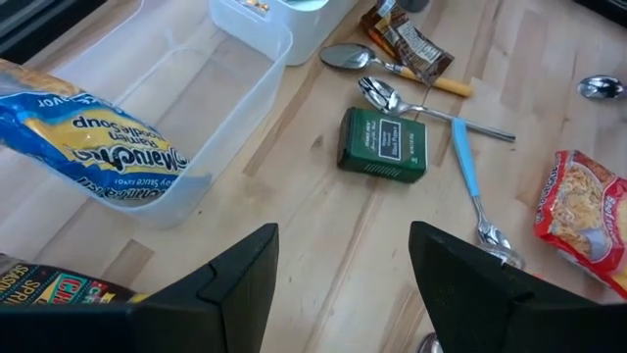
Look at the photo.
distance camera the green box seen at (385, 145)
Round it.
Answer: Measured from the camera, the green box seen at (385, 145) is 30 cm away.
distance camera the blue-and-yellow noodle soup pack seen at (88, 147)
Round it.
Answer: Measured from the camera, the blue-and-yellow noodle soup pack seen at (88, 147) is 19 cm away.
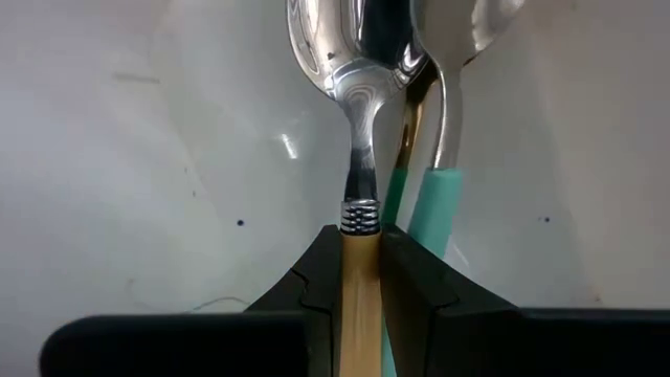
distance camera the tan-handled spoon seen at (356, 157)
Round it.
Answer: Measured from the camera, the tan-handled spoon seen at (356, 157) is 10 cm away.
distance camera the spot at pixel (68, 67)
Round it.
Answer: Measured from the camera, the spot at pixel (68, 67) is 12 cm away.
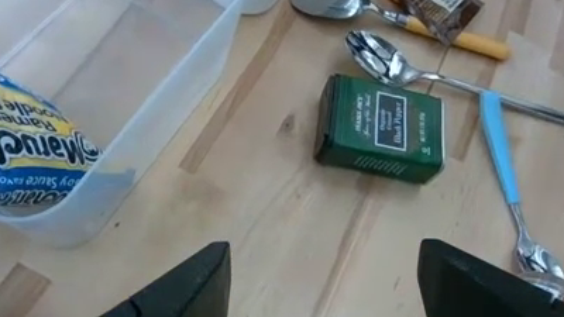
distance camera the spot at pixel (480, 193)
Round it.
Answer: Measured from the camera, the spot at pixel (480, 193) is 33 cm away.
distance camera the spot at pixel (71, 55)
Round it.
Answer: Measured from the camera, the spot at pixel (71, 55) is 32 cm away.
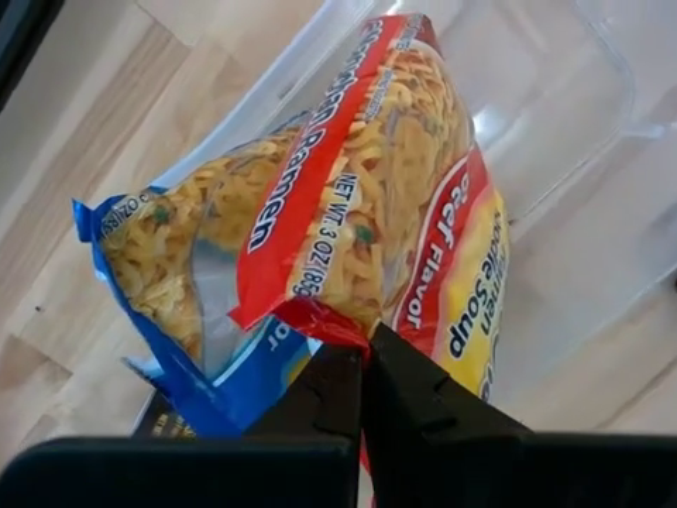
distance camera the spot at pixel (31, 62)
Round it.
Answer: Measured from the camera, the spot at pixel (31, 62) is 19 cm away.
distance camera the spot at pixel (52, 315)
Round it.
Answer: Measured from the camera, the spot at pixel (52, 315) is 23 cm away.
